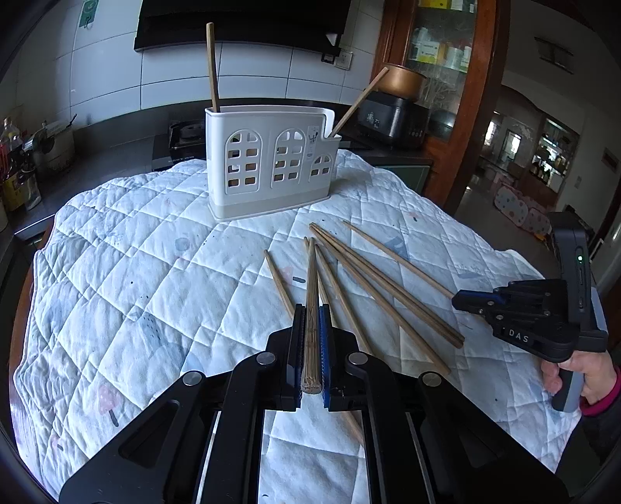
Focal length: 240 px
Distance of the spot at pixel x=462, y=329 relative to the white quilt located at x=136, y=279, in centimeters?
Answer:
~35.8 cm
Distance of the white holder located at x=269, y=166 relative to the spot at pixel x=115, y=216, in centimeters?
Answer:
~25.7 cm
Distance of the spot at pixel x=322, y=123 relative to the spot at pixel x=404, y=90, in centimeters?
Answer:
~80.4 cm
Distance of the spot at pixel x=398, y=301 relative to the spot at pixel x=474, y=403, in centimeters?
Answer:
~13.9 cm
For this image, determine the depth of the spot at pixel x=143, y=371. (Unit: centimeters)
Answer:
~13.6 cm
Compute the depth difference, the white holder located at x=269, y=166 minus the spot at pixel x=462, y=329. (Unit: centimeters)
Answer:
~7.2 cm
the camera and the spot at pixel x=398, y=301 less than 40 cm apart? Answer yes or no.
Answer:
yes
